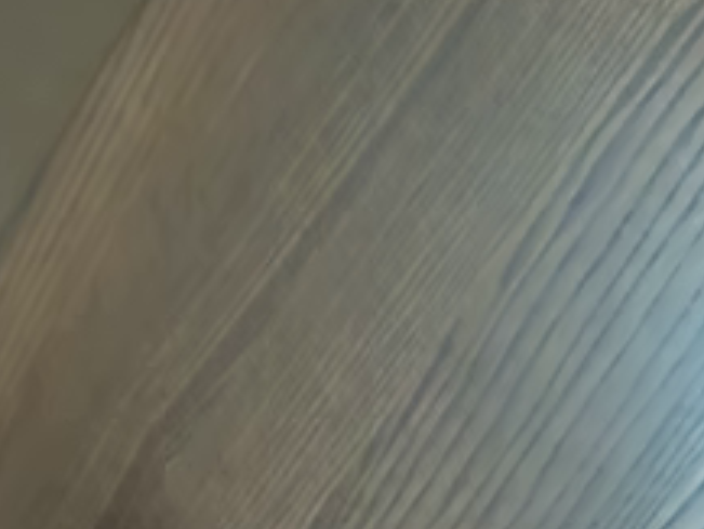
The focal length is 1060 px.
Prompt: What's the camera depth reading for pixel (611, 202)? Roughly is fine.
Response: It's about 423 millimetres away.

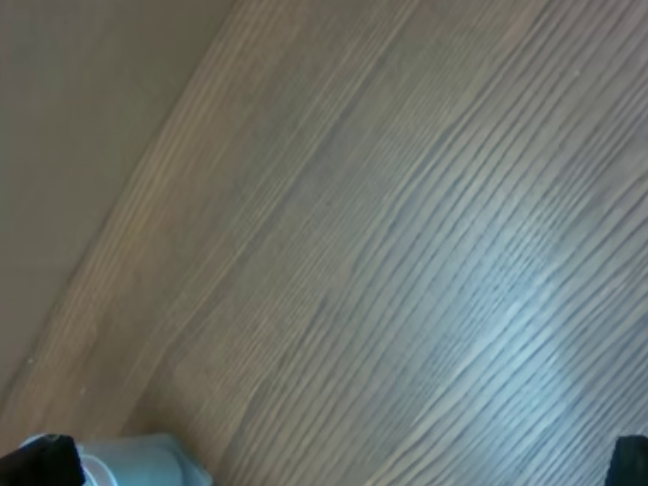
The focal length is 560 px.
Prompt: What's the camera depth reading for pixel (577, 55)? Roughly is fine.
Response: It's about 390 millimetres away.

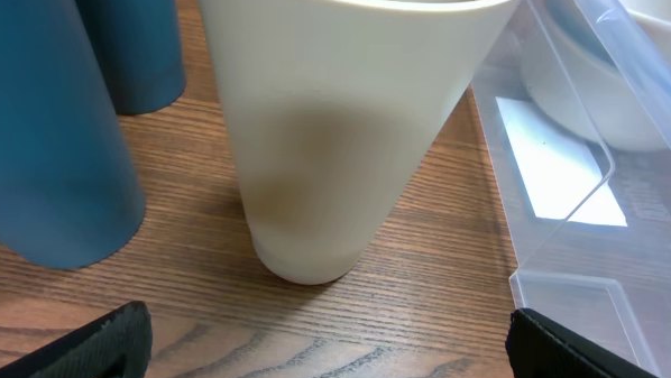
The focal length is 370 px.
Prompt: What's the camera depth reading for pixel (187, 317)? Roughly is fine.
Response: It's about 187 millimetres away.

